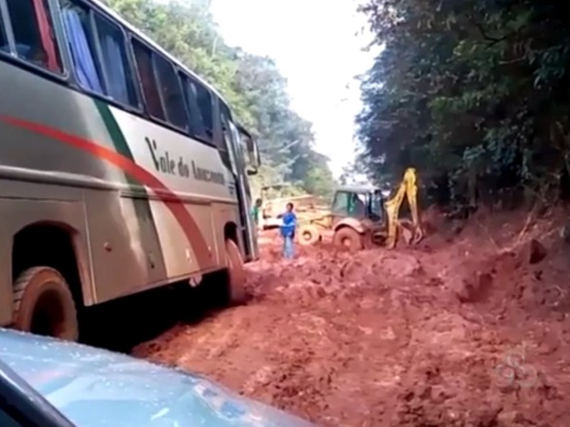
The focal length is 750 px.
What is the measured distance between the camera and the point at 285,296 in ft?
37.2

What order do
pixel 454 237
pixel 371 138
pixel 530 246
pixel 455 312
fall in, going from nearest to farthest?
pixel 455 312 → pixel 530 246 → pixel 454 237 → pixel 371 138

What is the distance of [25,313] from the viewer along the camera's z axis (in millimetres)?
4398

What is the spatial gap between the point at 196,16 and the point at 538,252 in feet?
115

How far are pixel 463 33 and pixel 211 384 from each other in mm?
9880

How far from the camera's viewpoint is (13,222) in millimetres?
4288

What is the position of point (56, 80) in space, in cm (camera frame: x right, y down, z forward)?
(-155, -90, 508)

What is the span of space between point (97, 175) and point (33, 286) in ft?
3.82

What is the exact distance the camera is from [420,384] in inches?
232

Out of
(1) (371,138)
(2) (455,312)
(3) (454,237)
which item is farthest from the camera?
(1) (371,138)

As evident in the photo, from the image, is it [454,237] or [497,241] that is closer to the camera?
[497,241]

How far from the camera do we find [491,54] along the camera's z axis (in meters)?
9.85

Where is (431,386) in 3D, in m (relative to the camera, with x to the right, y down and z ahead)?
(1.12, 1.33, 5.72)

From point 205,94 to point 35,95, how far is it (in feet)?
16.9

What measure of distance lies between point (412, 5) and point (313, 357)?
7.37 meters

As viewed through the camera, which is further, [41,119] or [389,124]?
[389,124]

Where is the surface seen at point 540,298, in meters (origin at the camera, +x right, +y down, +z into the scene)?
(3.45, 1.16, 10.09)

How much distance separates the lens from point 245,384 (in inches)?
226

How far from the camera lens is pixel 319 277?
14312mm

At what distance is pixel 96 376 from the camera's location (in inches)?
74.4

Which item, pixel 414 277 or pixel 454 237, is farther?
pixel 454 237

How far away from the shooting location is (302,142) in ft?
182

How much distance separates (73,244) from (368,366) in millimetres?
2985
